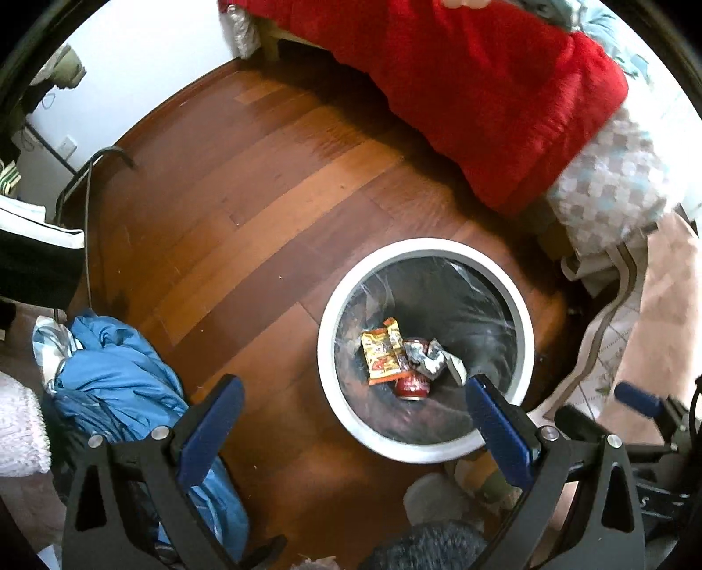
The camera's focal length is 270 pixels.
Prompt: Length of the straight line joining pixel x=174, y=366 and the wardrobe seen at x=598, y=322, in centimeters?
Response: wardrobe not visible

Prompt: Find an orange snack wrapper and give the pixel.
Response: x=380, y=356

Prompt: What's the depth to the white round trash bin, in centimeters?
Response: 25.8

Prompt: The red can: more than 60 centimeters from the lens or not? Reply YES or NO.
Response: NO

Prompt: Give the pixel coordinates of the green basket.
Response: green basket not visible

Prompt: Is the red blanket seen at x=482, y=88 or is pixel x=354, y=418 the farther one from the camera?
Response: red blanket seen at x=482, y=88

